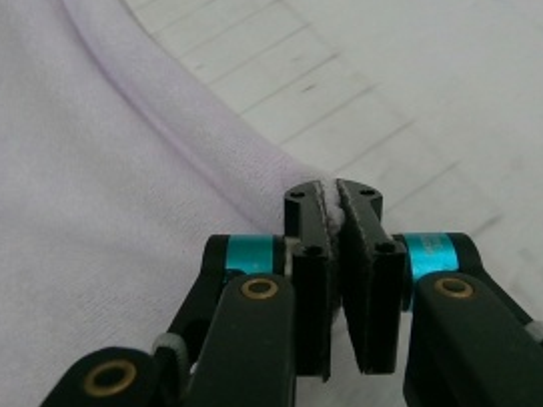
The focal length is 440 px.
range to the point at (55, 103) = 16.6 cm
distance between the cloth @ (61, 211) and the point at (221, 57) = 7.8 cm
measured depth of the cloth @ (61, 211) = 14.5 cm
the point at (105, 321) observed depth = 12.6 cm
relative depth the point at (293, 97) wrt the point at (163, 283) = 2.7 cm
range the point at (105, 321) to the point at (379, 27) = 13.3 cm
greater camera distance (the point at (137, 255), the point at (221, 57)) = The point at (221, 57)
depth reading for the point at (379, 27) = 15.4 cm
